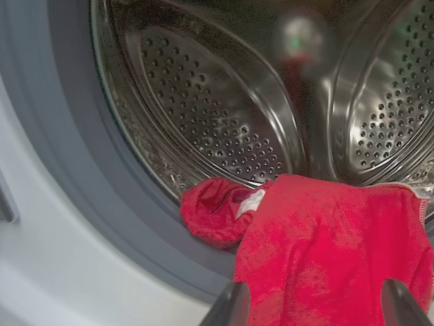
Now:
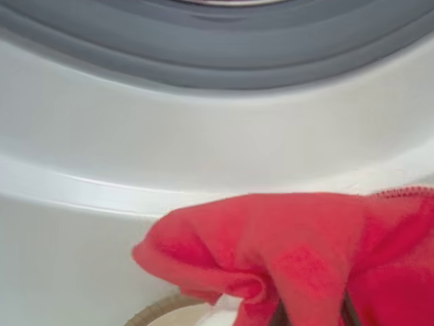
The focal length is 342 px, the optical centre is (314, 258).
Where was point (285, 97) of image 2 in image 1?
hidden
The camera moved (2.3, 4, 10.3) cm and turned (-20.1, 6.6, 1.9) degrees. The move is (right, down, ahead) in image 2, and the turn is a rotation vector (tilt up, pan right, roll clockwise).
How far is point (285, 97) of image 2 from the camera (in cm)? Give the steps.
Match in image 1: hidden, so can't triangulate
Depth ≈ 18.8 cm
